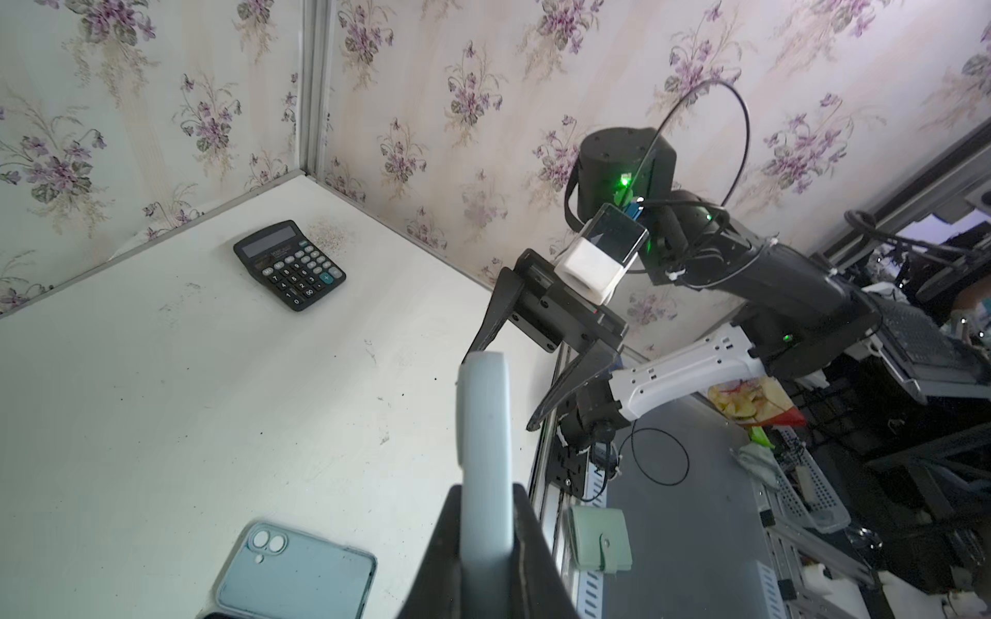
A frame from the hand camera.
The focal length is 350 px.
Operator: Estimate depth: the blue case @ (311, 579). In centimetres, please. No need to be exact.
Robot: about 39 cm
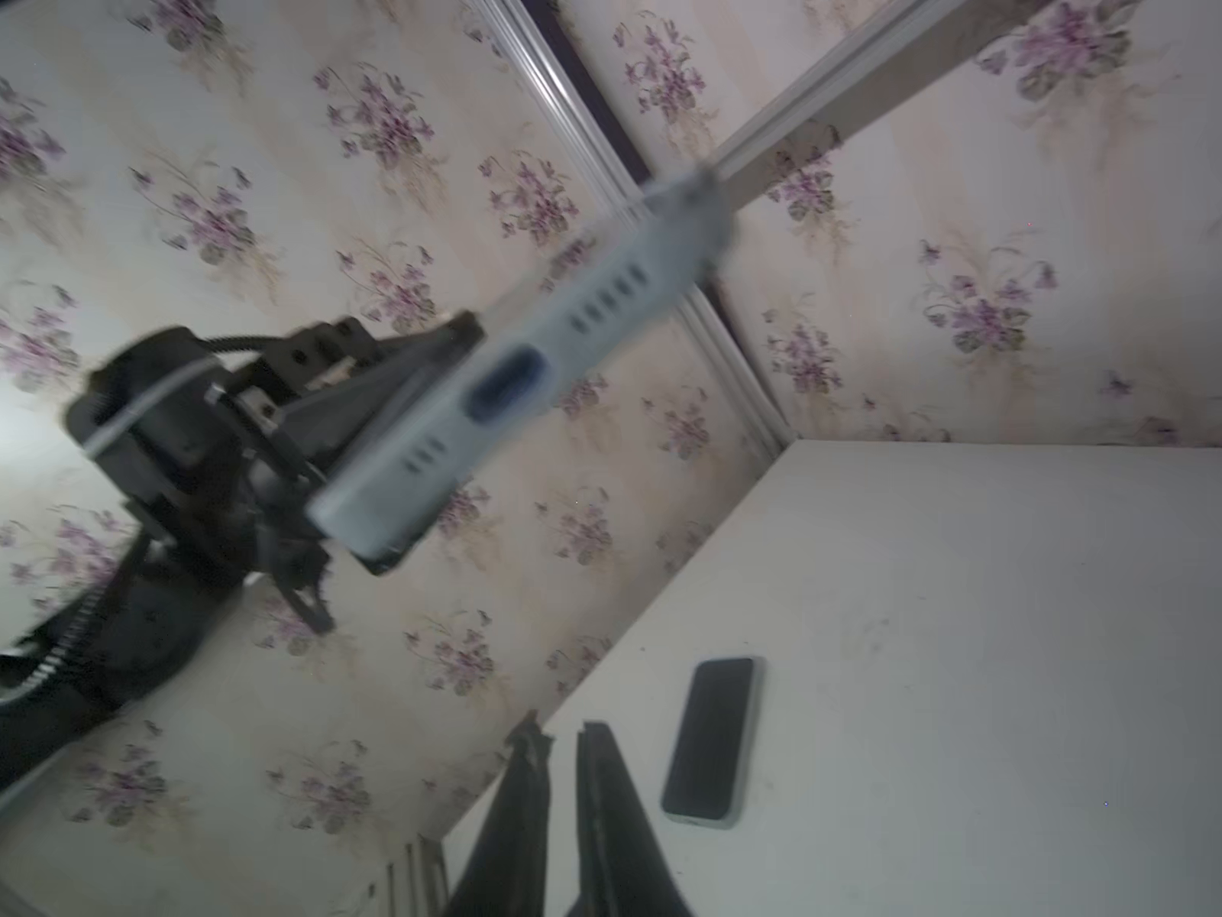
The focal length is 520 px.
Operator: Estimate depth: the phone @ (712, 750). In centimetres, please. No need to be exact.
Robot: about 46 cm
